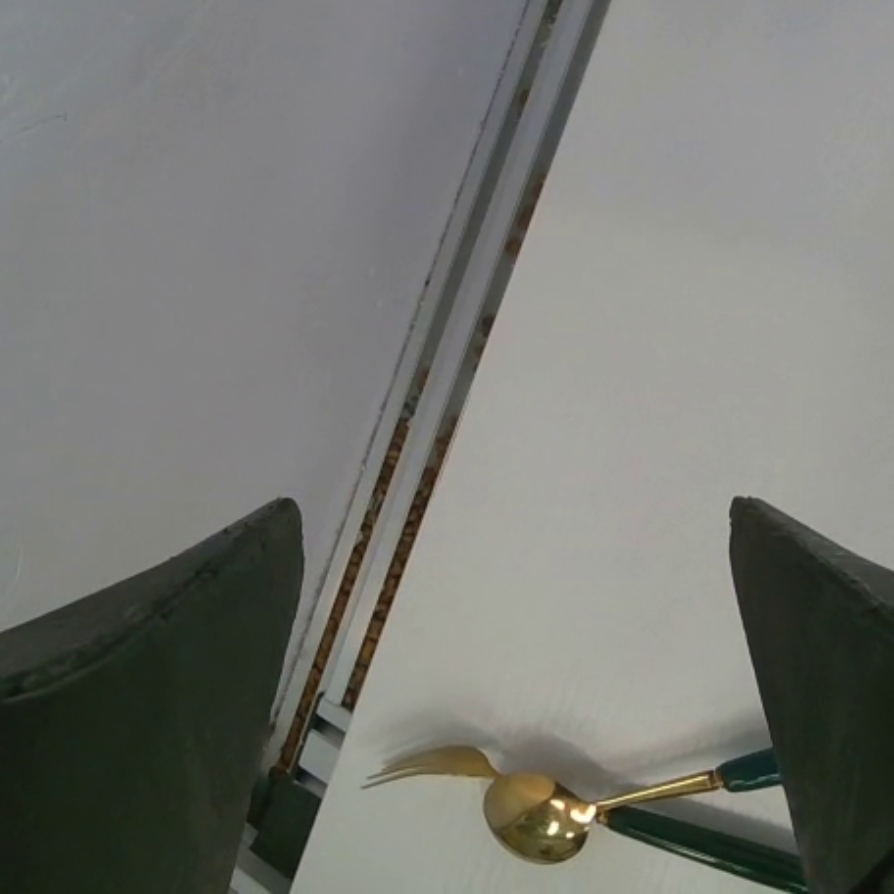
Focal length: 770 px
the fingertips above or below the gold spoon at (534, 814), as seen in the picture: Above.
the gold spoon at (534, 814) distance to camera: 31 centimeters.
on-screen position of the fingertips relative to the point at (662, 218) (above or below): Below.
